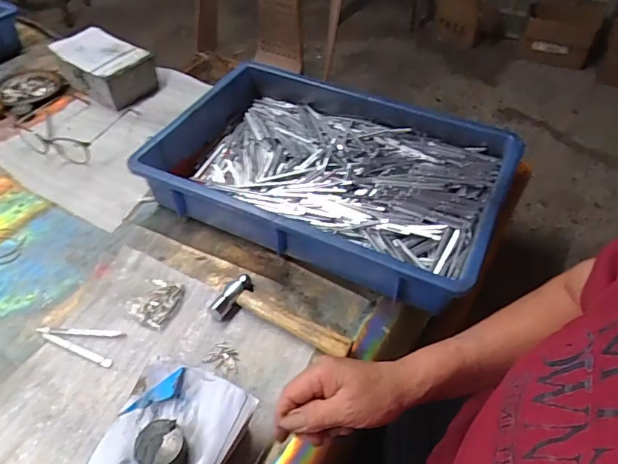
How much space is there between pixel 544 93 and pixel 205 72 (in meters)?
1.069

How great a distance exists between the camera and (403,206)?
56.6 centimetres

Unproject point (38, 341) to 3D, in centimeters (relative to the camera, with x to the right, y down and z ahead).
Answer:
(-28.2, 11.4, 49.5)

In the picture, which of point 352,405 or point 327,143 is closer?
point 352,405

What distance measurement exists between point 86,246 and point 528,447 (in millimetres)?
528

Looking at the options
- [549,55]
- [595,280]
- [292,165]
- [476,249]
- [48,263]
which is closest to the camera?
[595,280]

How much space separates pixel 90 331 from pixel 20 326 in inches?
3.03

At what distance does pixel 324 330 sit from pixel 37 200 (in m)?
0.433

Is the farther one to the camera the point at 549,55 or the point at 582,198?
the point at 549,55

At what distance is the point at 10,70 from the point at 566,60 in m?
1.562

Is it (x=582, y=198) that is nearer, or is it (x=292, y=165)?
(x=292, y=165)

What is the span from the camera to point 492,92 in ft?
5.134

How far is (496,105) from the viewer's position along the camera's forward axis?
1518 millimetres

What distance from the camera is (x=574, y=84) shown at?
1.516 metres

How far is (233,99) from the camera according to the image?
71.3 cm

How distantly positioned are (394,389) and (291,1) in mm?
969

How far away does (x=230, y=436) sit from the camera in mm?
401

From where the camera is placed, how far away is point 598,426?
23.7 centimetres

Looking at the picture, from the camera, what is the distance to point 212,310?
1.676 feet

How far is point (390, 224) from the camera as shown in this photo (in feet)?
1.822

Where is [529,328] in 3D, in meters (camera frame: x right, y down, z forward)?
(0.177, 0.078, 0.381)

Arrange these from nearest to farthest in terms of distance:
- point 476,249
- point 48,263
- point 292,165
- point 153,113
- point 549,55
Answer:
point 476,249
point 48,263
point 292,165
point 153,113
point 549,55

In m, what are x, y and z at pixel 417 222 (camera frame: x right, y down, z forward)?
(0.128, -0.011, 0.556)
